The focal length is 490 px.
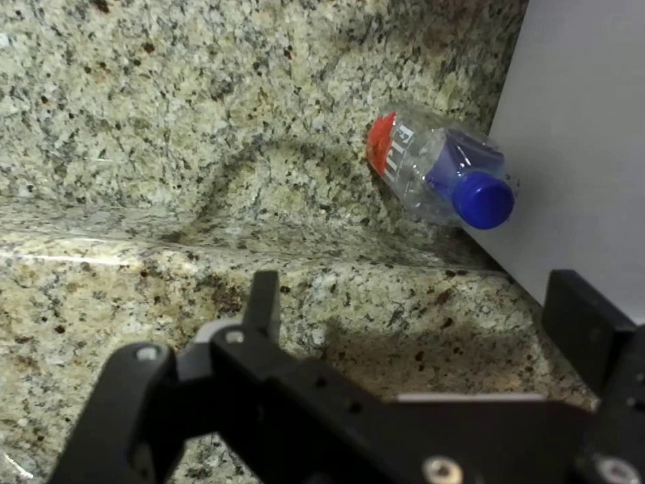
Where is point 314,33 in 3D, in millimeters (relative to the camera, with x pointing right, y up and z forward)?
(-6, 165, 389)

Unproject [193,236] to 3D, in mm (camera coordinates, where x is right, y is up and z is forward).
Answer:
(-100, 4, 381)

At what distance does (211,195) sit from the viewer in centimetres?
42.9

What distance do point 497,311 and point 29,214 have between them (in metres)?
0.36

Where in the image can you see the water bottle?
[445, 168]

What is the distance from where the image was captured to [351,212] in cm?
45.1

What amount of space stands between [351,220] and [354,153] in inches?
2.47

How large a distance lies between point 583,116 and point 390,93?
155mm

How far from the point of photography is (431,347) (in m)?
0.38

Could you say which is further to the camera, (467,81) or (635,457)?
(467,81)

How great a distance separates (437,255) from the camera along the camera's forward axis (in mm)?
436

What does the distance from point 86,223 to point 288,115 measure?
180 mm

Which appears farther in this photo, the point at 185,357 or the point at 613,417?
the point at 185,357

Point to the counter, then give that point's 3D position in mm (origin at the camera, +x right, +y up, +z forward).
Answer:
(160, 101), at (-130, 113, 394)

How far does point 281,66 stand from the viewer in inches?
15.58

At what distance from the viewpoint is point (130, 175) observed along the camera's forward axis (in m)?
0.41

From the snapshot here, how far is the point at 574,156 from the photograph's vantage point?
12.66 inches

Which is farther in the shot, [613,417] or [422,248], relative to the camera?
[422,248]

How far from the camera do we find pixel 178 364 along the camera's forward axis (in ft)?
0.36

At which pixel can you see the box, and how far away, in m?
[609, 148], 0.292 m
